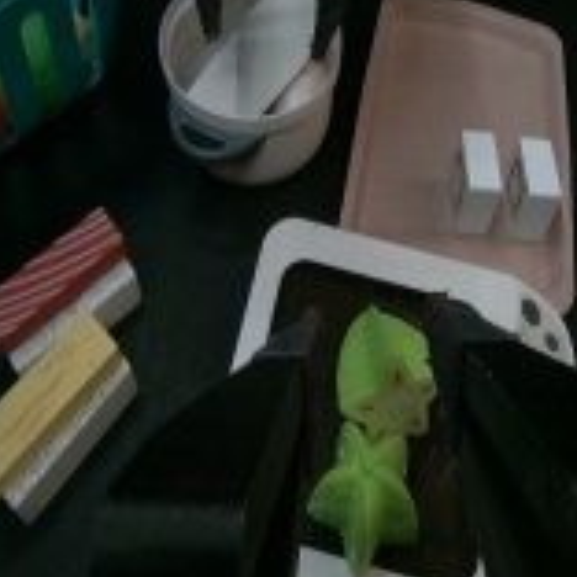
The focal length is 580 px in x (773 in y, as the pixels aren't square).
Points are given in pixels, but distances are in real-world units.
Straight-line distance, the point at <345, 153> to the point at <46, 16>?
Approximately 179 mm.
Quick one: depth of the point at <345, 153>?
Approximately 366 mm.
Give me the range from the camera to the point at <68, 301>.
Approximately 297 mm.
Estimate the distance between the camera and the point at <46, 16>.
Approximately 316 mm.
